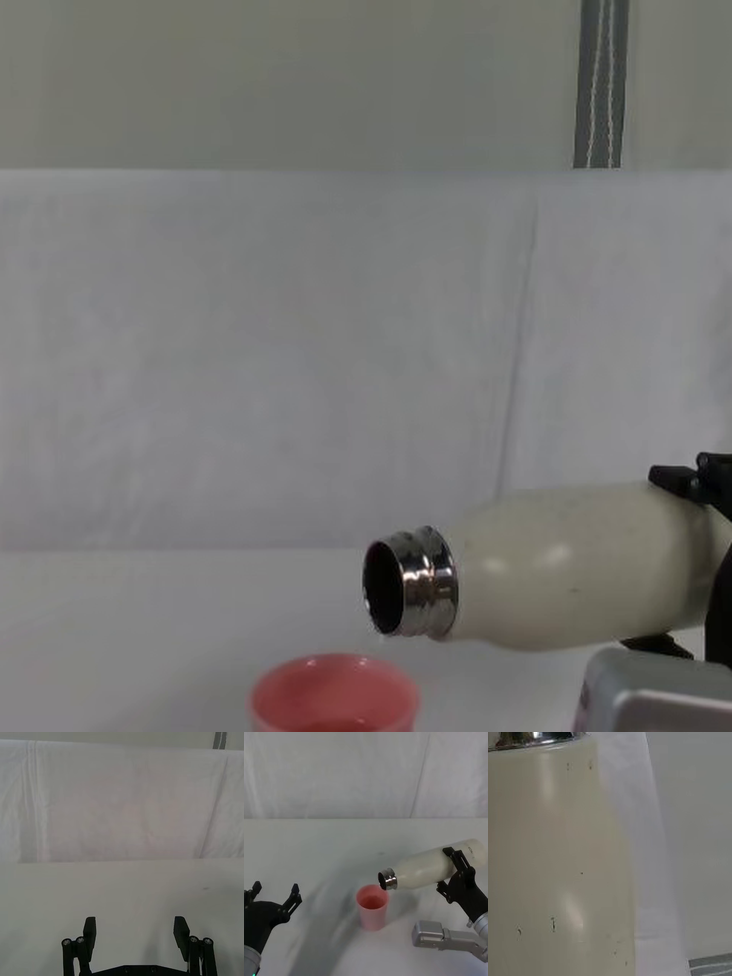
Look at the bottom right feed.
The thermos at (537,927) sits 0.115 m from the camera.
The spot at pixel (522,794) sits 0.110 m from the camera.
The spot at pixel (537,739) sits 0.112 m from the camera.
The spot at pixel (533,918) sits 0.114 m from the camera.
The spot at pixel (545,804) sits 0.112 m from the camera.
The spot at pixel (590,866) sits 0.119 m from the camera.
